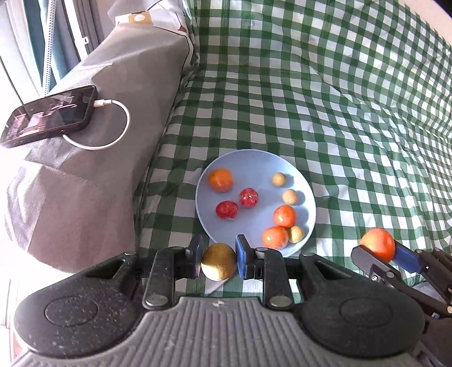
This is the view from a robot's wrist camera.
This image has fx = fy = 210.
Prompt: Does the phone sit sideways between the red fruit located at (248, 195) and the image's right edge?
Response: No.

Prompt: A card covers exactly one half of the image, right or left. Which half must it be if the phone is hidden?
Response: Left.

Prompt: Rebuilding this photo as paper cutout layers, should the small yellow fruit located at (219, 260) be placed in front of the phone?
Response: Yes.

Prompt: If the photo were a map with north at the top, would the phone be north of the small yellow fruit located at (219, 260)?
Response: Yes.

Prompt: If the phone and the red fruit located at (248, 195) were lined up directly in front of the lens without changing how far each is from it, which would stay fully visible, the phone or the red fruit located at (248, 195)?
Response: The phone.

